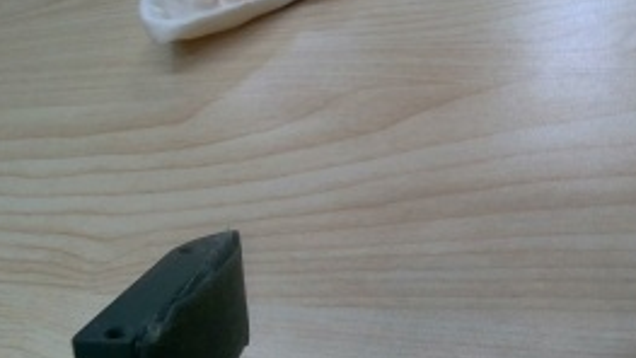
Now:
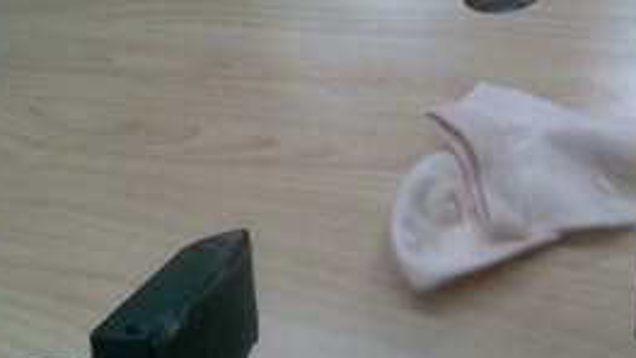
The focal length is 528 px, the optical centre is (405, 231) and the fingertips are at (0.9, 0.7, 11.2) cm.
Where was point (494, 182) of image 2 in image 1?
out of view
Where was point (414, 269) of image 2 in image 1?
[160, 26]
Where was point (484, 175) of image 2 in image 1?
out of view
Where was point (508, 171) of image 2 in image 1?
out of view
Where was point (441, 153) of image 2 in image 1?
out of view
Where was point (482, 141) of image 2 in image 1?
out of view
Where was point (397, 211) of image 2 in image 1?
out of view
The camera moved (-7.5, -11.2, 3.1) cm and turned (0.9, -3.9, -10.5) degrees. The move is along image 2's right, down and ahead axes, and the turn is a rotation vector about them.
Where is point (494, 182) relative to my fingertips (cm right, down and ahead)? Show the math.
In image 1: out of view, so can't triangulate
Depth: about 22.0 cm
Right of the camera = (x - centre x) * depth / focal length = (494 - 405) * 22.0 / 528 = 3.7 cm
Down from the camera = (y - centre y) * depth / focal length = (182 - 231) * 22.0 / 528 = -2.0 cm
From the fingertips = (right, down, depth) - fingertips = (3.7, -2.0, 22.0) - (0.9, 0.7, 11.2) = (2.8, -2.7, 10.8) cm
Would closing now pinch that exact spot? no
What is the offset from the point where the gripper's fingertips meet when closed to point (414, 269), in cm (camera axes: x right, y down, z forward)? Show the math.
In image 1: (160, 26)
Lens distortion: small
Without the rotation = (160, 26) rotated by (-0.9, 3.9, 10.5) degrees = (242, 4)
Disparity in y = 4 - 269 = -265 px
Pixels from centre = 4 - 231 = -227 px
Depth = (focal length * move down - pixels from centre * move ahead) / disparity = (528 * (-11.2) - (-227) * 3.1) / (-265) = (-5913.6 - (-703.7)) / (-265) = -5209.9 / (-265) = 19.7 cm
Right of the camera = (x - centre x) * depth / focal length = (414 - 405) * 19.7 / 528 = 0.3 cm
Down from the camera = (y - centre y) * depth / focal length = (269 - 231) * 19.7 / 528 = 1.4 cm
From the fingertips = (right, down, depth) - fingertips = (0.3, 1.4, 19.7) - (0.9, 0.7, 11.2) = (-0.6, 0.7, 8.5) cm
Would closing now pinch that exact spot? no
